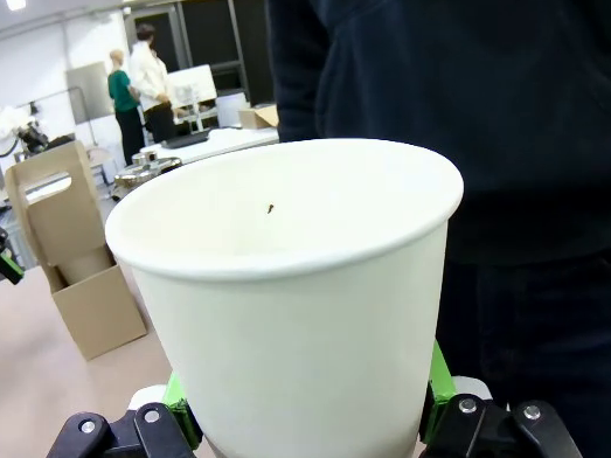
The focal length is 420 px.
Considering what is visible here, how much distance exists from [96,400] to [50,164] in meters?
0.27

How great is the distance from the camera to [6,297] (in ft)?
1.99

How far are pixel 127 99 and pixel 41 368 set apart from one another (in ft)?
14.24

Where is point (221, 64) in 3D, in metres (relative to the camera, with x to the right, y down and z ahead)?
(-1.315, -2.605, 6.330)

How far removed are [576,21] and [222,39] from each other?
687.0 cm

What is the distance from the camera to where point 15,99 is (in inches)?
188.80

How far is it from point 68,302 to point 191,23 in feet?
21.51

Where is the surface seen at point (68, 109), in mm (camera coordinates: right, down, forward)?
(-3362, -1731, 5264)

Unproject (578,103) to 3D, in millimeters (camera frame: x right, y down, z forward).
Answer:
(144, -66, 185)

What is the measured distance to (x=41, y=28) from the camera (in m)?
4.75

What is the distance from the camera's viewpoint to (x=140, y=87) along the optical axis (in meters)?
3.72

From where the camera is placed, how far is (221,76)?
6.38 meters

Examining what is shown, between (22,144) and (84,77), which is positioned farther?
(84,77)

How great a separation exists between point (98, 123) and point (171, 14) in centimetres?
199.2

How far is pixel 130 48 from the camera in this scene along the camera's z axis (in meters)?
5.61

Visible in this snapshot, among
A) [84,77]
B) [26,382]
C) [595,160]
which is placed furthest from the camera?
[84,77]

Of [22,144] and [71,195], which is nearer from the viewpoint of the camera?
[71,195]

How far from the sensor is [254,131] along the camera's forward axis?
171.8cm

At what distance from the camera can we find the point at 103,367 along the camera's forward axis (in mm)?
406

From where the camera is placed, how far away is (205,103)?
16.738ft

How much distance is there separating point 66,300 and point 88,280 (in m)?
0.03

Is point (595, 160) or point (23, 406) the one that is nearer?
point (595, 160)

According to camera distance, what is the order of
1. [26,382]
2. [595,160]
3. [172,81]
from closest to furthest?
[595,160] < [26,382] < [172,81]
